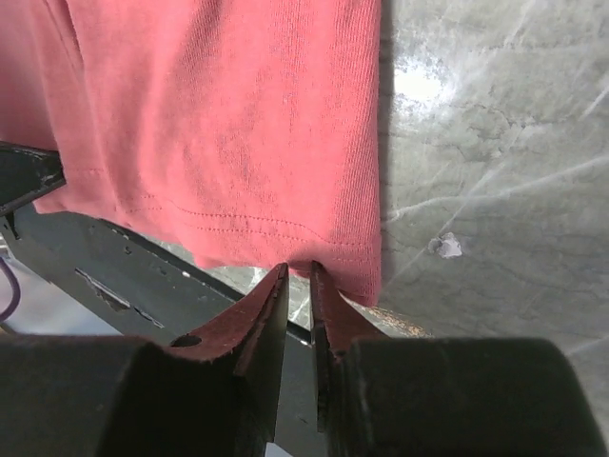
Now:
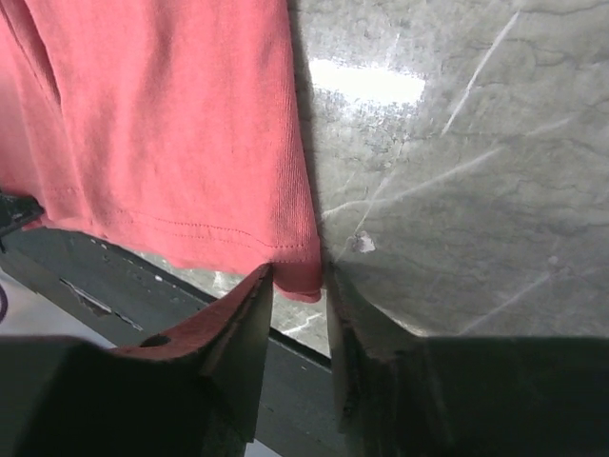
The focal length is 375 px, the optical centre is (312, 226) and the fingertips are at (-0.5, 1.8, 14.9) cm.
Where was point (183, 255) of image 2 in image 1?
[211, 250]
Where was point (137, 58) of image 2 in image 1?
[179, 17]
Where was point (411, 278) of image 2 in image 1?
[504, 290]
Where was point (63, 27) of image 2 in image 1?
out of view
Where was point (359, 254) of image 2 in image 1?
[439, 259]
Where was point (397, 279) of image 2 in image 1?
[485, 290]
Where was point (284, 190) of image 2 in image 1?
[351, 179]
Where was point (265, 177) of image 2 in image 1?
[331, 162]
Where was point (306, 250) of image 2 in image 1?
[369, 250]
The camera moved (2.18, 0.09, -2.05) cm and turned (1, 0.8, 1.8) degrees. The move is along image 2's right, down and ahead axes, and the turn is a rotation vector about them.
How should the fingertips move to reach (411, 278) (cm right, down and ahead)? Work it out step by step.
Match in image 1: (504, 290)
Lens distortion: small
With the camera's turn undone = (504, 290) rotated by (-1, -0.8, -1.8) degrees = (500, 290)
Parallax in x = 500 - 411 = 89 px
Pixels from centre = 500 - 312 = 188 px
Depth = (focal length × move right - pixels from centre × move ahead) / parallax = (375 × 2.18 - 188 × (-2.05)) / 89 = (817.5 - (-385.4)) / 89 = 1202.9 / 89 = 13.5 cm
Right of the camera = (x - centre x) × depth / focal length = (411 - 312) × 13.5 / 375 = 3.6 cm
Down from the camera = (y - centre y) × depth / focal length = (278 - 226) × 13.5 / 375 = 1.9 cm
From the fingertips = (right, down, depth) - fingertips = (3.6, 1.9, 13.5) - (-0.5, 1.8, 14.9) = (4.1, 0.1, -1.4) cm
If I closed now, would that point be between the fingertips? maybe
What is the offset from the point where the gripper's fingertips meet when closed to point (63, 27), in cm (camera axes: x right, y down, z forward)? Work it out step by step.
Match in image 1: out of view, so can't triangulate
Depth ≈ 16.1 cm
Right of the camera ≈ -10.8 cm
Down from the camera ≈ -8.7 cm
From the fingertips = (right, down, depth) - fingertips = (-10.8, -8.7, 16.1) - (-0.5, 1.8, 14.9) = (-10.3, -10.5, 1.2) cm
If I closed now, would that point be between the fingertips? no
